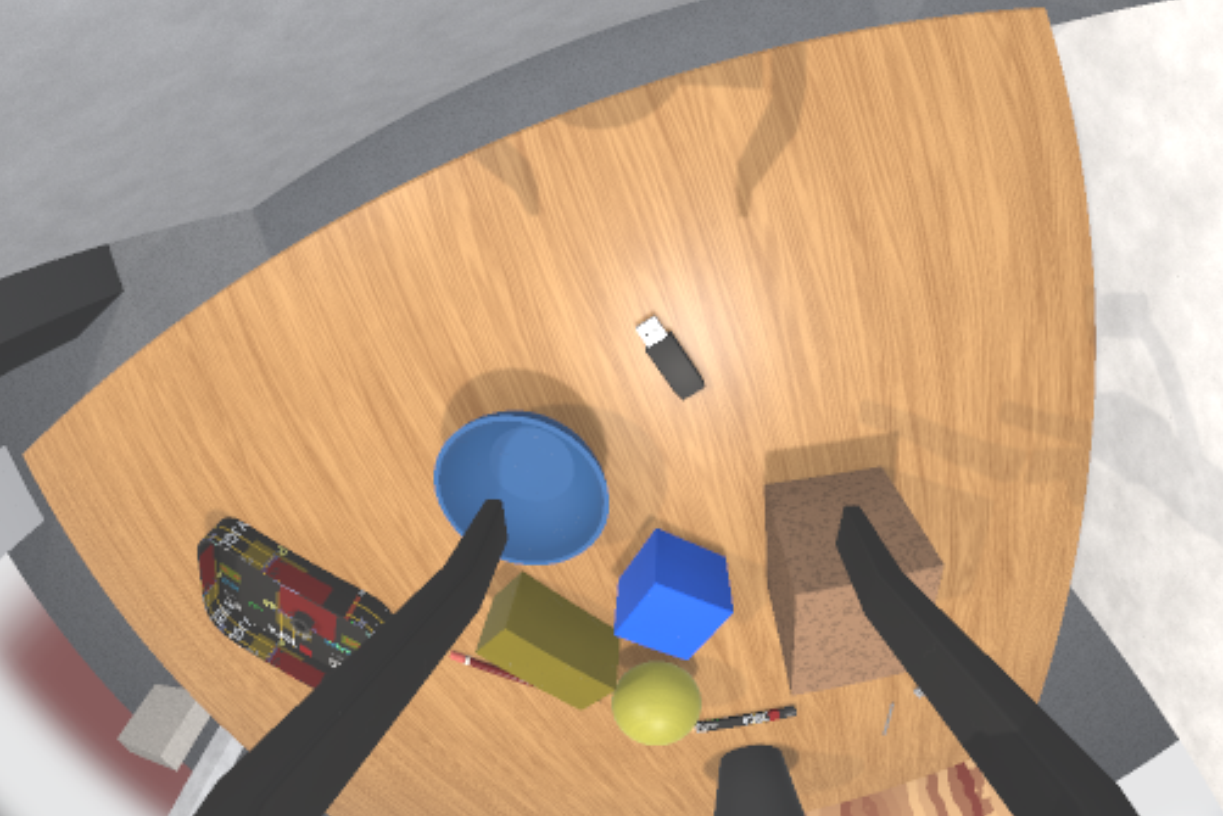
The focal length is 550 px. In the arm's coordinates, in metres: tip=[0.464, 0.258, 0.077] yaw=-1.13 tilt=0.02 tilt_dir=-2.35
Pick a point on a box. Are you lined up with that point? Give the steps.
Box: at (822, 580)
Where the gripper would land: (666, 325)
Offset right in the picture ~ 0.075 m
Offset up in the picture ~ -0.095 m
Picture right, in the arm's axes = (cos(yaw), sin(yaw)) = (cos(-1.13), sin(-1.13)) = (0.427, -0.904)
Picture up, in the arm's axes = (-sin(yaw), cos(yaw)) = (0.904, 0.427)
Move = offset right * picture right + offset up * picture up = 0.075 * (0.427, -0.904) + (-0.095) * (0.904, 0.427) = (-0.054, -0.108) m
New position = tip + move = (0.464, 0.258) + (-0.054, -0.108) = (0.410, 0.150) m
Length of the move = sqrt((-0.054)**2 + (-0.108)**2) = 0.121 m
Lined up (within 0.02 m)? 0.121 >= 0.02, so no
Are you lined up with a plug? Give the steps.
Plug: at (671, 359)
Where the gripper would land: (666, 325)
Offset right in the picture ~ 0.002 m
Offset up in the picture ~ -0.017 m
Picture right, in the arm's axes = (cos(yaw), sin(yaw)) = (cos(-1.13), sin(-1.13)) = (0.427, -0.904)
Picture up, in the arm's axes = (-sin(yaw), cos(yaw)) = (0.904, 0.427)
Move = offset right * picture right + offset up * picture up = 0.002 * (0.427, -0.904) + (-0.017) * (0.904, 0.427) = (-0.015, -0.009) m
New position = tip + move = (0.464, 0.258) + (-0.015, -0.009) = (0.449, 0.249) m
Length of the move = sqrt((-0.015)**2 + (-0.009)**2) = 0.017 m
Lined up (within 0.02 m)? 0.017 < 0.02, so yes
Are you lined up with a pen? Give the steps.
Pen: at (486, 666)
Where the gripper would land: (666, 325)
Offset right in the picture ~ -0.137 m
Offset up in the picture ~ -0.281 m
Picture right, in the arm's axes = (cos(yaw), sin(yaw)) = (cos(-1.13), sin(-1.13)) = (0.427, -0.904)
Picture up, in the arm's axes = (-sin(yaw), cos(yaw)) = (0.904, 0.427)
Move = offset right * picture right + offset up * picture up = -0.137 * (0.427, -0.904) + (-0.281) * (0.904, 0.427) = (-0.313, 0.004) m
New position = tip + move = (0.464, 0.258) + (-0.313, 0.004) = (0.151, 0.262) m
Length of the move = sqrt((-0.313)**2 + 0.004**2) = 0.313 m
Lined up (within 0.02 m)? 0.313 >= 0.02, so no
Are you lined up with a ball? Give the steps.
Ball: at (656, 702)
Where the gripper would land: (666, 325)
Offset right in the picture ~ 0.000 m
Offset up in the picture ~ -0.249 m
Picture right, in the arm's axes = (cos(yaw), sin(yaw)) = (cos(-1.13), sin(-1.13)) = (0.427, -0.904)
Picture up, in the arm's axes = (-sin(yaw), cos(yaw)) = (0.904, 0.427)
Move = offset right * picture right + offset up * picture up = 0.000 * (0.427, -0.904) + (-0.249) * (0.904, 0.427) = (-0.225, -0.106) m
New position = tip + move = (0.464, 0.258) + (-0.225, -0.106) = (0.239, 0.152) m
Length of the move = sqrt((-0.225)**2 + (-0.106)**2) = 0.249 m
Lined up (within 0.02 m)? 0.249 >= 0.02, so no
